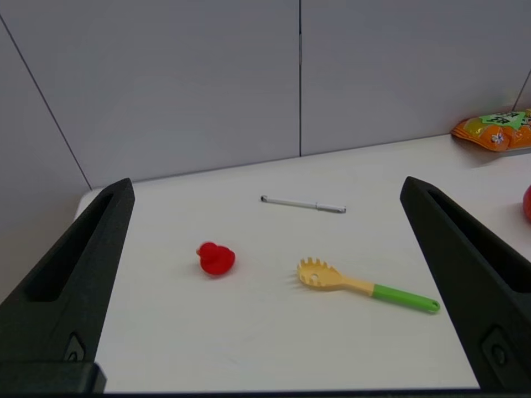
Which half of the photo would you search to find the green handle, left or right?
=> right
Moving the green handle which way, right or left, would make it more off-centre in the picture?
=> right
